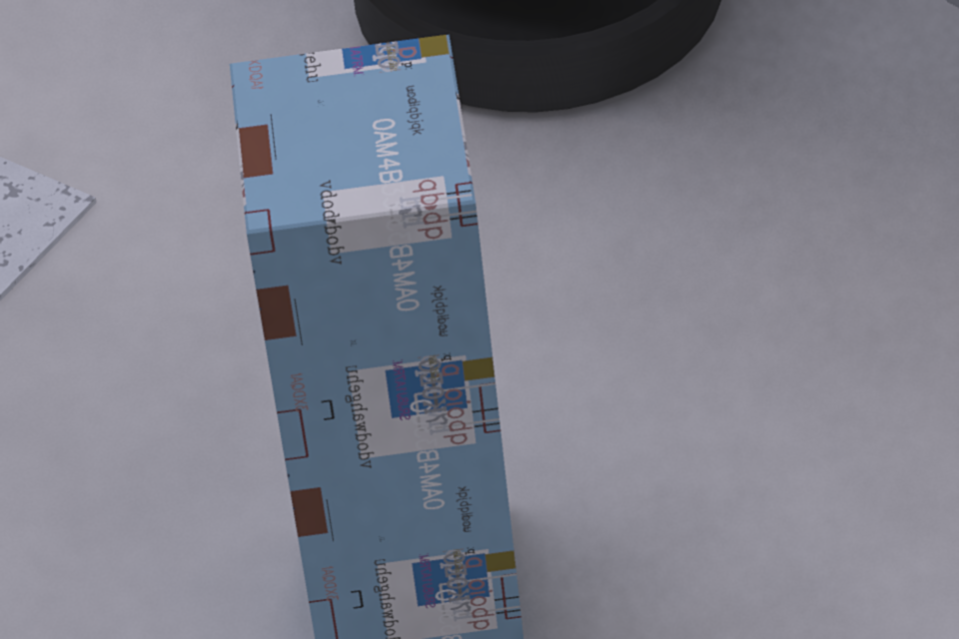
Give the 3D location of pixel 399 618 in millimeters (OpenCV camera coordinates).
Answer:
(-25, 93, 1242)

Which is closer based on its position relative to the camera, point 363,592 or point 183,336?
point 363,592

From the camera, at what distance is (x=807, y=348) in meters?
1.356

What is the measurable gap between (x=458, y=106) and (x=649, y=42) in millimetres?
302

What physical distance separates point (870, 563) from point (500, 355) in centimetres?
15.7

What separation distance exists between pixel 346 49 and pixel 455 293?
0.082 m

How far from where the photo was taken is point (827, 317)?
136.6 cm

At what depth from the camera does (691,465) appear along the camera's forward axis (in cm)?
132.4

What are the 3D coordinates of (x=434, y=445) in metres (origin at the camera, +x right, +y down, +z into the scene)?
(-0.014, 0.038, 1.187)

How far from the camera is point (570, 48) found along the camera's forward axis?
56.06 inches

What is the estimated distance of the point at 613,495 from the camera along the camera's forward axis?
1317 millimetres

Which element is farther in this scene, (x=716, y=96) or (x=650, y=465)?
(x=716, y=96)

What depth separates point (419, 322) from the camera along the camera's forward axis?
3.771 ft

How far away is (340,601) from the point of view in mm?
1233

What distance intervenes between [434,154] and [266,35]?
369mm

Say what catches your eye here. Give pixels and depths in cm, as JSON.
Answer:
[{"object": "box", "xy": [379, 338], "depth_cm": 115.2}]

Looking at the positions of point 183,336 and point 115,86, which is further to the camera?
point 115,86

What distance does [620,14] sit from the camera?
1430 millimetres
